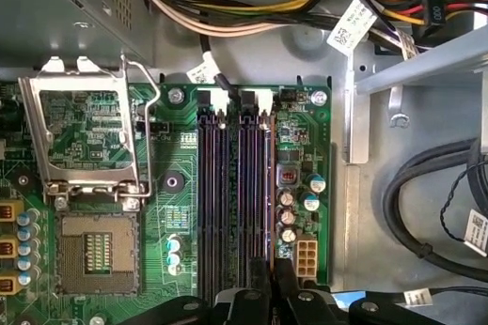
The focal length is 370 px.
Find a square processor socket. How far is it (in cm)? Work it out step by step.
Location: (97, 244)
Opposite edges: (57, 254), (137, 254)
Apparent span = 137 - 57 = 80 px
True span: about 4.0 cm
Distance from the camera = focal length * true span / apparent span = 370 * 4.0 / 80 = 18.5 cm
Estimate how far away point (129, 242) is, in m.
0.187
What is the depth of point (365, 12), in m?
0.157
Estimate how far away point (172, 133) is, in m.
0.187
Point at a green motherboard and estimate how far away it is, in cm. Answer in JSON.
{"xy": [39, 277], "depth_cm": 18.7}
